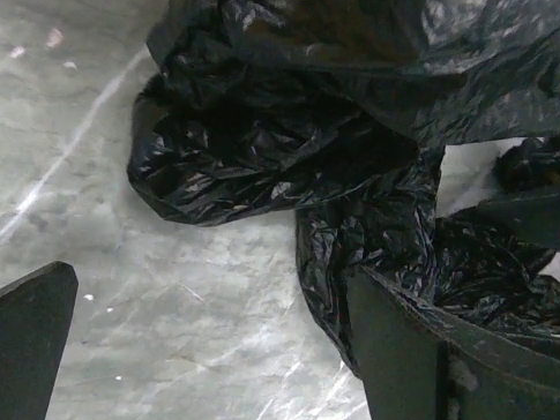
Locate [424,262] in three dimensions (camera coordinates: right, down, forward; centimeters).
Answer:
(6.2, 2.3, 22.4)

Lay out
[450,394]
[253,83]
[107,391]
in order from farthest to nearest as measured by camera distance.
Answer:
[107,391]
[253,83]
[450,394]

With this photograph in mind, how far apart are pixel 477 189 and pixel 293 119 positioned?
0.16m

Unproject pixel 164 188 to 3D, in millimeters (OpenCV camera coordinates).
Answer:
(-40, -7, 169)

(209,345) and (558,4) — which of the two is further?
(209,345)

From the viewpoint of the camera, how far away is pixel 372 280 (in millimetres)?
128

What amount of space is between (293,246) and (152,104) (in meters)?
0.10

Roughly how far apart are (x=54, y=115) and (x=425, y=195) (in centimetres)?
15.3

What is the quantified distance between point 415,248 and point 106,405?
6.12 inches

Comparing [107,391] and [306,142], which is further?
[107,391]

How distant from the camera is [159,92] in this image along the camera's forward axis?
0.17m

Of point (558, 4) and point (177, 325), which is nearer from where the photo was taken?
point (558, 4)

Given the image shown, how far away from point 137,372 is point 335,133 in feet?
0.46

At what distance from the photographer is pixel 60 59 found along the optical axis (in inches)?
6.62

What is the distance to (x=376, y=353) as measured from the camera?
0.400 feet

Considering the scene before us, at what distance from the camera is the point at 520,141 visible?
28.9 cm

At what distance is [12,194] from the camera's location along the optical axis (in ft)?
0.57

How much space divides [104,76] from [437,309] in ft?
0.45

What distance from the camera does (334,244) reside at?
221 millimetres

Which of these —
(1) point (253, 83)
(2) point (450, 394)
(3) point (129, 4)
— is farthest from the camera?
(3) point (129, 4)

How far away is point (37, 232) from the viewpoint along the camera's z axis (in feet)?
0.60

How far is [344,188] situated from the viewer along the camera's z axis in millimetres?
187

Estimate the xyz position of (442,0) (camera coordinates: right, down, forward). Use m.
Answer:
(0.033, -0.043, 0.105)
